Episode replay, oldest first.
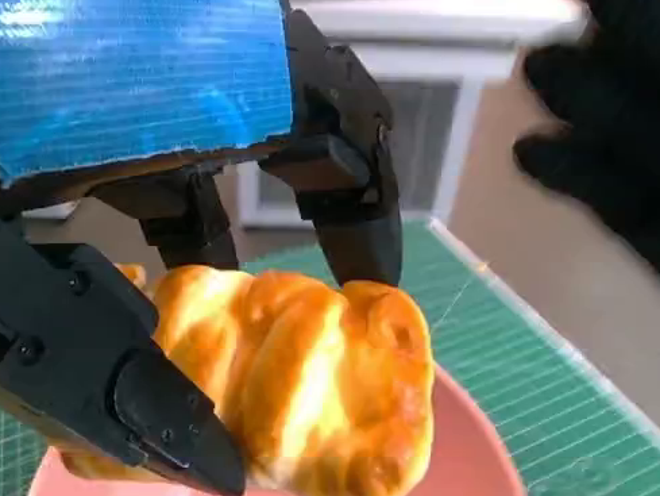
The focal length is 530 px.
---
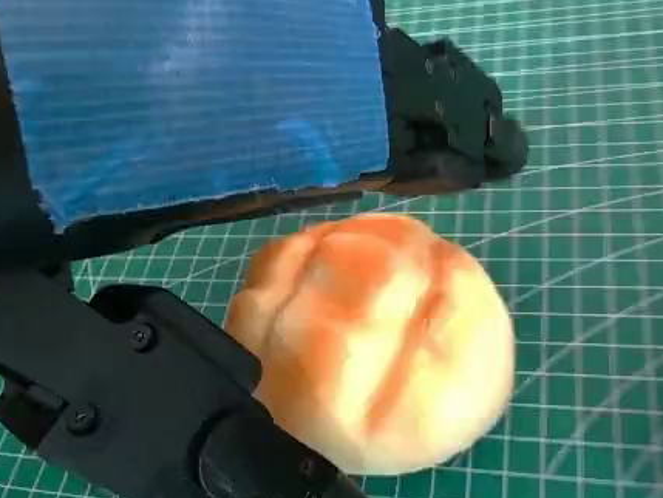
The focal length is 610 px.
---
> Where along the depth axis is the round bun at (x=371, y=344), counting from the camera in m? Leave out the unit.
0.141
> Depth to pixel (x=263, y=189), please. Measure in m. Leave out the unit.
0.070
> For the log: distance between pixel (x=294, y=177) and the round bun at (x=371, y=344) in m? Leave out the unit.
0.077
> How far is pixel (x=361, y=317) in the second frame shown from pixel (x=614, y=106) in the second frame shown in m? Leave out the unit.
0.140
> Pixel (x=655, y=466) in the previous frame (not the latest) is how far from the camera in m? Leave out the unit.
0.335
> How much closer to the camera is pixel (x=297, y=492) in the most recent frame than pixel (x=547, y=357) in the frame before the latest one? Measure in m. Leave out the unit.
0.298
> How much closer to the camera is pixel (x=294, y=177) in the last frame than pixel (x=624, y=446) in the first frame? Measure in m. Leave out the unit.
0.273
